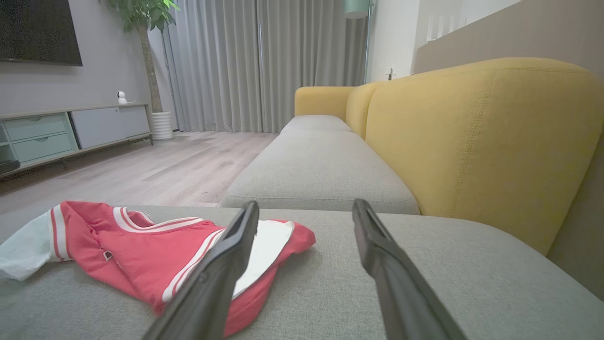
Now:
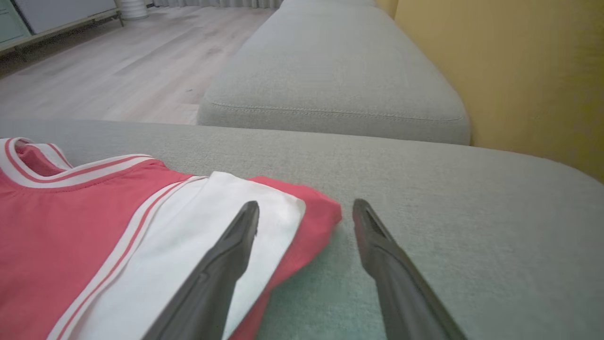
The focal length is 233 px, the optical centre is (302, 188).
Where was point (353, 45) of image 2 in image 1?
[331, 157]
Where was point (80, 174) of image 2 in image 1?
[165, 225]
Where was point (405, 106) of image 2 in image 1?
[367, 193]
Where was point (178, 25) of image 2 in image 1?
[198, 144]
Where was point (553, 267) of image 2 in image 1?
[444, 267]
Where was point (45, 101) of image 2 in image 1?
[79, 199]
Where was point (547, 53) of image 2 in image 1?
[447, 155]
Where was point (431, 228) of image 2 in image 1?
hidden
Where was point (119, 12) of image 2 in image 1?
[150, 135]
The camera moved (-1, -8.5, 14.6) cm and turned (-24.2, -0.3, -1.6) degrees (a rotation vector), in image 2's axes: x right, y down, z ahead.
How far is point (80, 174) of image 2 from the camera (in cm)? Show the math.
Same point in image 1: (165, 225)
Lens distortion: too large to triangulate
Depth ≈ 19.4 cm
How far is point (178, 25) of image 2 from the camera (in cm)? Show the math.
Same point in image 1: (198, 144)
Lens distortion: small
Without the rotation = (198, 144) rotated by (24.2, 0.3, 1.6) degrees = (182, 22)
Shift in x = 182 − 178 = 4 px, too small to triangulate
Depth ≈ 222.9 cm
